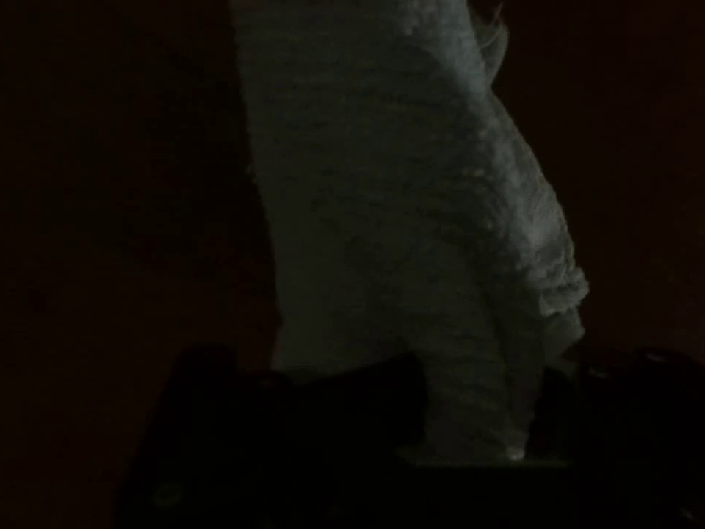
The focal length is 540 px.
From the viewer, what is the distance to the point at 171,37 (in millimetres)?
181

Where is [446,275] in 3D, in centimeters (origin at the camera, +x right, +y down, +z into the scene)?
(2.2, 0.3, 13.0)

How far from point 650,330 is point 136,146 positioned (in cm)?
22.3

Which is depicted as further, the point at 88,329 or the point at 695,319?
the point at 695,319

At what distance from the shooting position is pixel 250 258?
0.693ft

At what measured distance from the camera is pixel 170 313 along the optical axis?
216mm

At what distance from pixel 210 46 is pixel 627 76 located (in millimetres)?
149

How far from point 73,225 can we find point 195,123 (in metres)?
0.06

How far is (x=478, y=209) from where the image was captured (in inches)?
5.01

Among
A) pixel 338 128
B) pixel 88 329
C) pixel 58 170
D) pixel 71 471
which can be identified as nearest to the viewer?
pixel 338 128

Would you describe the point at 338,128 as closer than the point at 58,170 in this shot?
Yes

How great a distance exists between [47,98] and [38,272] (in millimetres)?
67

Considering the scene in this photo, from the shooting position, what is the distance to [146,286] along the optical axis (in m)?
0.21

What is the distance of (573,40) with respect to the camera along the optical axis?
0.20 metres

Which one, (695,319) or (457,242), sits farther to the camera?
(695,319)

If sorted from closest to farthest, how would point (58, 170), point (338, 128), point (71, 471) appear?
1. point (338, 128)
2. point (58, 170)
3. point (71, 471)

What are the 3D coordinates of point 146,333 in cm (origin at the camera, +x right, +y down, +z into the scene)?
(-8.5, 2.9, 21.8)

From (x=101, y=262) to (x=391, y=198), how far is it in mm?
133

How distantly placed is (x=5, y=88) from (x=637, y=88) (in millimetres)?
225

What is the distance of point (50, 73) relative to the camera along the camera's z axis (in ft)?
0.59

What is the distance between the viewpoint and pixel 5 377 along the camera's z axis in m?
0.22

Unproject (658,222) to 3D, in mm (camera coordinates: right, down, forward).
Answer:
(122, -17, 222)

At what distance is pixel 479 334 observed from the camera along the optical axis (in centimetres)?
13.1
